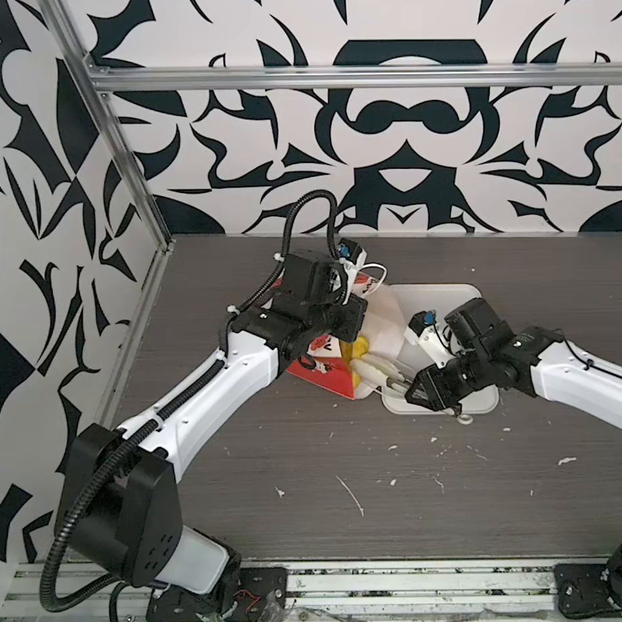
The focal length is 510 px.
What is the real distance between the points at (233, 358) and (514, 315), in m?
0.688
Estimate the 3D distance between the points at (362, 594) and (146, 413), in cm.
48.5
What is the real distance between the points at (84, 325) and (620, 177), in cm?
117.1
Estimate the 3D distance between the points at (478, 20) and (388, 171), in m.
0.358
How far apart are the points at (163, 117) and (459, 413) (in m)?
0.829
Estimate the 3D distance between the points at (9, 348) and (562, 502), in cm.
91.4
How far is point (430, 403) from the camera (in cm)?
76.9
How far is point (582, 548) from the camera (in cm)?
80.0
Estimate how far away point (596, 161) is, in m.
1.125
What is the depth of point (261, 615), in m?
0.728
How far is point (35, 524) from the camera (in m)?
0.814
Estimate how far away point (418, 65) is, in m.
0.950
